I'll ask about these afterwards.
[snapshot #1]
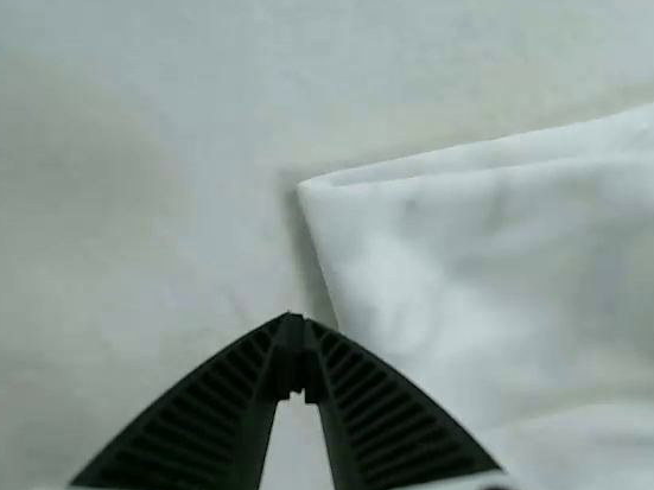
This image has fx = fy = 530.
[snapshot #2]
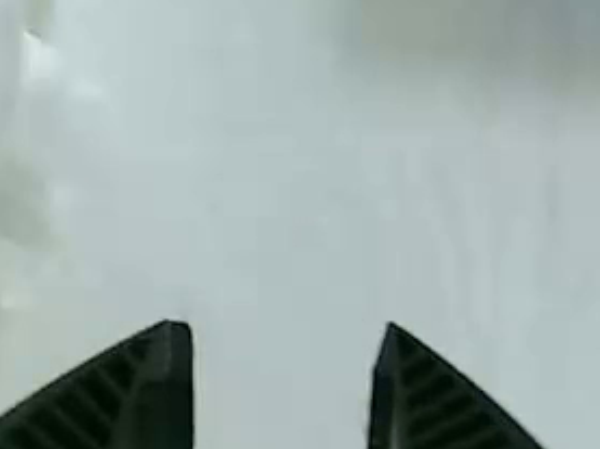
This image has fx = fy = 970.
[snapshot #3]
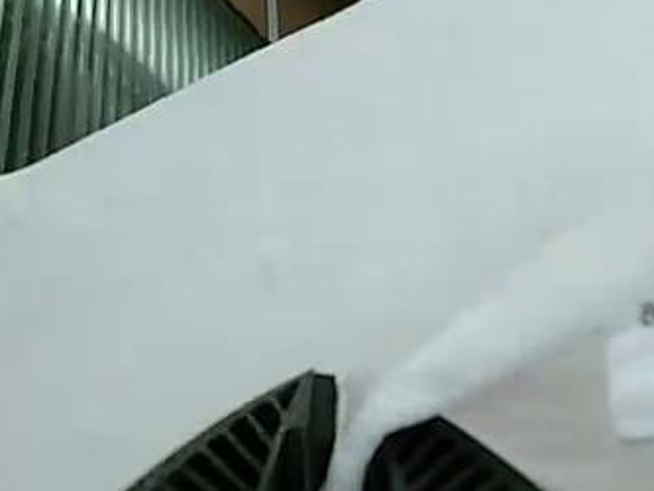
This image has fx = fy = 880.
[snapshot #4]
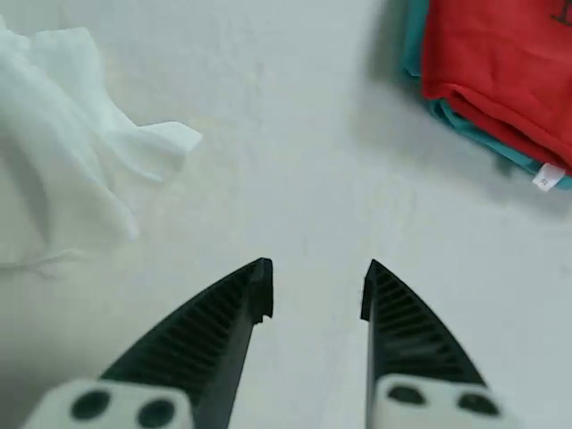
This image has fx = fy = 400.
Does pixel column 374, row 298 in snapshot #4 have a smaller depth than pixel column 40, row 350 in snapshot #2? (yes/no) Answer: yes
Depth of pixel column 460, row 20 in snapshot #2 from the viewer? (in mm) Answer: 214
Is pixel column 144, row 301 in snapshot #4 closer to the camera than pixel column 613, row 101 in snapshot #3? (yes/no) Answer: yes
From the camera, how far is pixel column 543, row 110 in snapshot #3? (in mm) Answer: 471
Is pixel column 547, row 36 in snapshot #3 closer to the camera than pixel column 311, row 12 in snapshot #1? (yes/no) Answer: no
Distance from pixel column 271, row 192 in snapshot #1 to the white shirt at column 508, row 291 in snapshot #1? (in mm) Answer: 93
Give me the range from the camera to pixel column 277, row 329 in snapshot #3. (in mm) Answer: 492
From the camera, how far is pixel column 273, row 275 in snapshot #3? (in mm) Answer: 514
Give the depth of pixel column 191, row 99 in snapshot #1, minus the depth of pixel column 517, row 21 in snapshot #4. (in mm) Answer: -46
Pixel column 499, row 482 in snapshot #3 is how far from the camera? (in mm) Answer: 102
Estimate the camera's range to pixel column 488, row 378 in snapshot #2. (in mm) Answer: 219
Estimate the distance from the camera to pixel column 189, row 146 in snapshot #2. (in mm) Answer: 209
